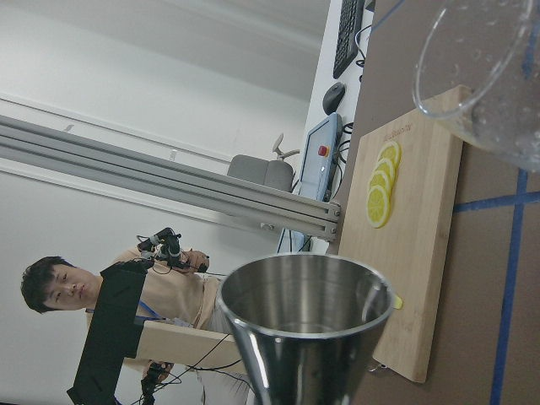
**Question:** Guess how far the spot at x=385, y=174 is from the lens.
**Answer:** 0.539 metres.

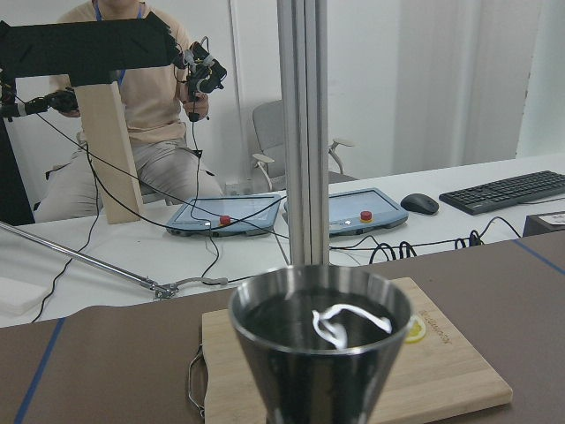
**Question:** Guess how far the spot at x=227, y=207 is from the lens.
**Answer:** 1.198 metres.

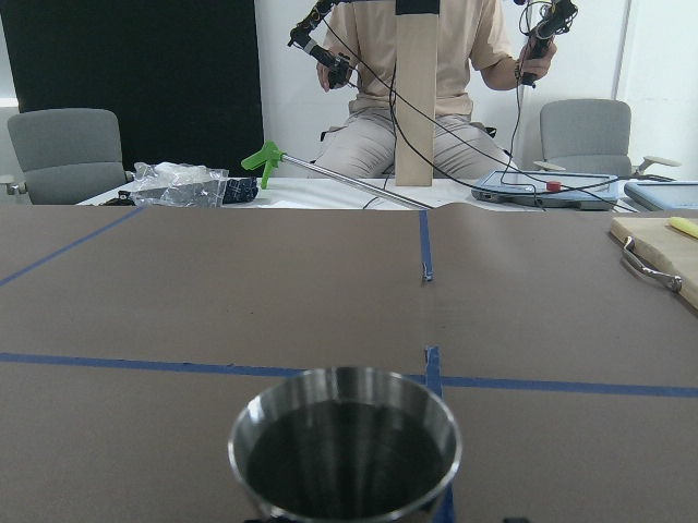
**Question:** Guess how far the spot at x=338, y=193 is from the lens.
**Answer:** 1.226 metres.

